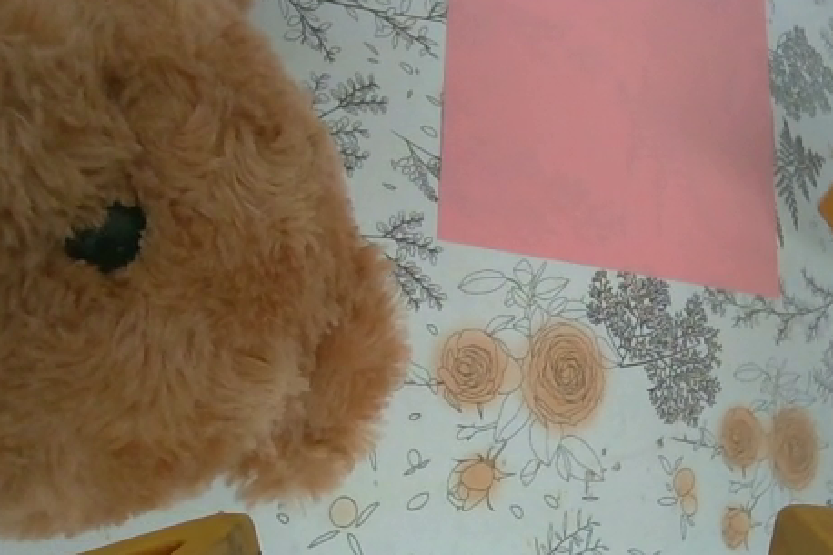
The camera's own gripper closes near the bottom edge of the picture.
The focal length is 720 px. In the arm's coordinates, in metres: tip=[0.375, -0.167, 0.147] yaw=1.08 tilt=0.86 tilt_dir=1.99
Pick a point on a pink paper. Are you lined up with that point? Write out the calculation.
Pink paper: pixel (610, 124)
Spot straight below the gripper: (298, 496)
Offset right in the picture ~ 0.146 m
Offset up in the picture ~ 0.141 m
Picture right, in the arm's axes = (cos(yaw), sin(yaw)) = (cos(1.08), sin(1.08)) = (0.471, 0.882)
Picture up, in the arm's axes = (-sin(yaw), cos(yaw)) = (-0.882, 0.471)
Move = offset right * picture right + offset up * picture up = 0.146 * (0.471, 0.882) + 0.141 * (-0.882, 0.471) = (-0.056, 0.195) m
Goal = tip + move = (0.375, -0.167) + (-0.056, 0.195) = (0.319, 0.028) m
Length of the move = sqrt((-0.056)**2 + 0.195**2) = 0.203 m
Lined up (within 0.02 m)? 0.203 >= 0.02, so no
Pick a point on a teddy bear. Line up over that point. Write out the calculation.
Teddy bear: pixel (166, 313)
Spot straight below the gripper: (298, 496)
Offset right in the picture ~ -0.034 m
Offset up in the picture ~ 0.035 m
Picture right, in the arm's axes = (cos(yaw), sin(yaw)) = (cos(1.08), sin(1.08)) = (0.471, 0.882)
Picture up, in the arm's axes = (-sin(yaw), cos(yaw)) = (-0.882, 0.471)
Move = offset right * picture right + offset up * picture up = -0.034 * (0.471, 0.882) + 0.035 * (-0.882, 0.471) = (-0.047, -0.014) m
Goal = tip + move = (0.375, -0.167) + (-0.047, -0.014) = (0.328, -0.181) m
Length of the move = sqrt((-0.047)**2 + (-0.014)**2) = 0.049 m
Already lined up (within 0.02 m)? 0.049 >= 0.02, so no
